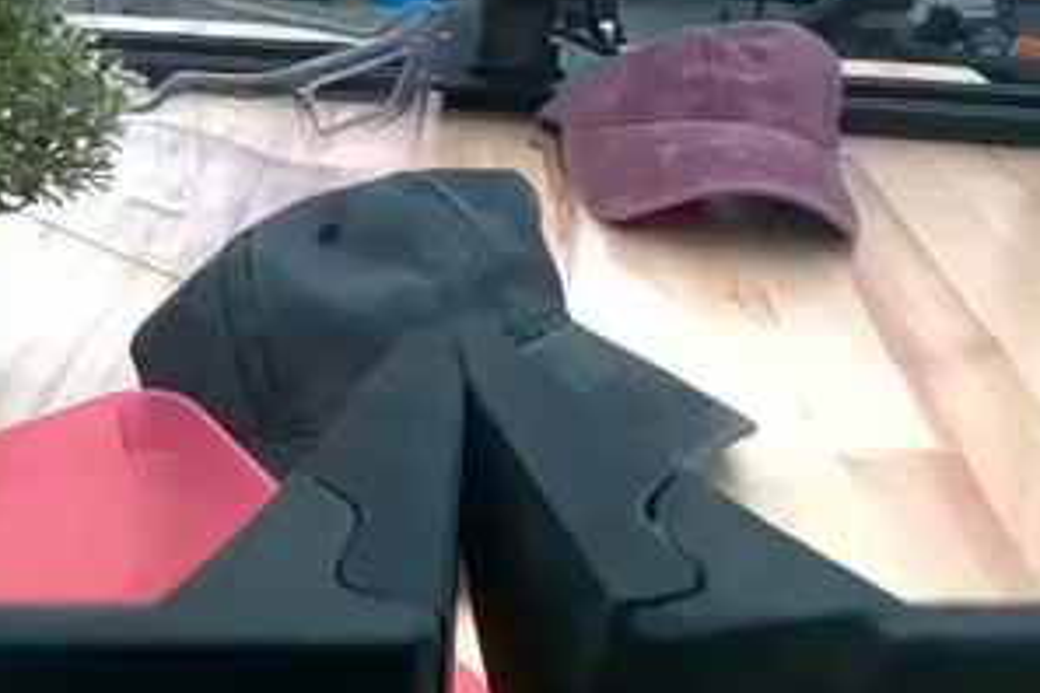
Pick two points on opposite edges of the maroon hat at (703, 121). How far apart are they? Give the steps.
Physical size ≈ 17.0 cm
Endpoints: (544, 110), (838, 131)
Size in the image = √((838 - 544)² + (131 - 110)²) = 295 px
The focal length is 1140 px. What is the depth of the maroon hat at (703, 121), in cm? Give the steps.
Depth = focal length · physical size / size in the image = 1140 · 17.0 / 295 = 65.7 cm
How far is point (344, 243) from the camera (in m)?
0.418
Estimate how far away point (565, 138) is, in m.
0.687
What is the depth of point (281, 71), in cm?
80.2
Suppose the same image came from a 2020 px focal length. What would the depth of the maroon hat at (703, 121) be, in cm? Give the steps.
Depth = focal length · physical size / size in the image = 2020 · 17.0 / 295 = 116.4 cm
